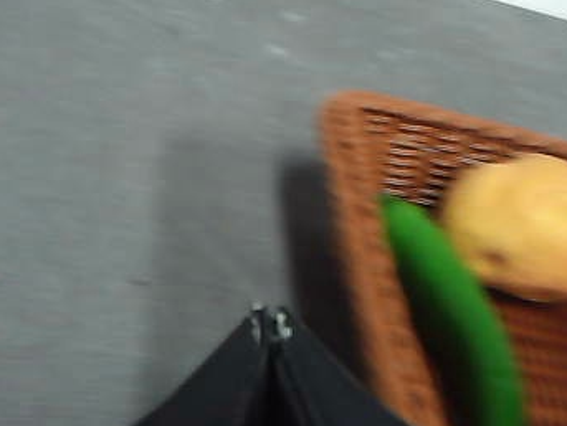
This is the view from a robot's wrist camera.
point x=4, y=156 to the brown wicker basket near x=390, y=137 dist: 0.185 metres
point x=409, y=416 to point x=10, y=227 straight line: 0.182 metres
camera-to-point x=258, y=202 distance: 0.379 metres
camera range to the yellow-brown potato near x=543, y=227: 0.320 metres
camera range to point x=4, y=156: 0.345 metres
